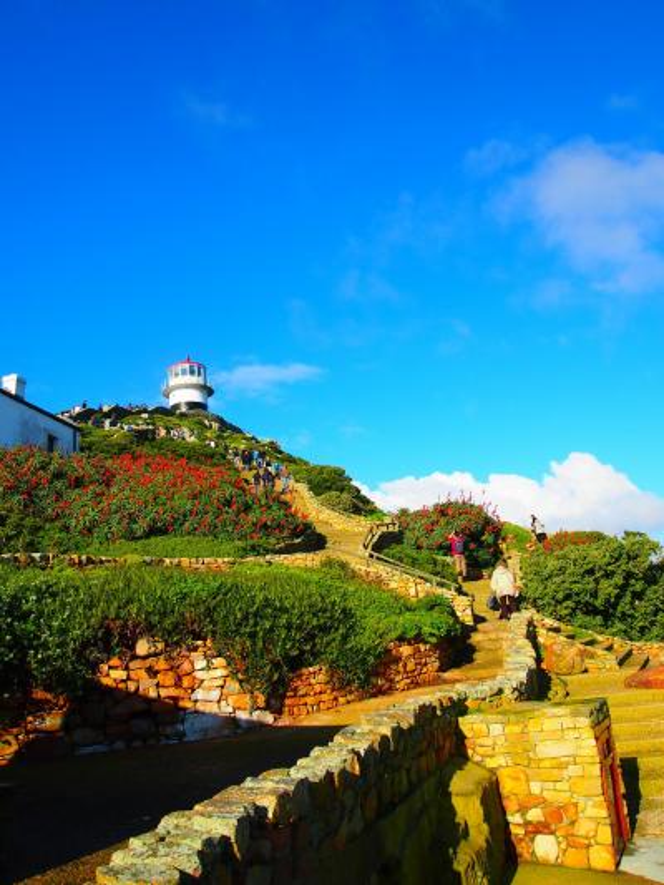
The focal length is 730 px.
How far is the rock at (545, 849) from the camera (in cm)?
768.8
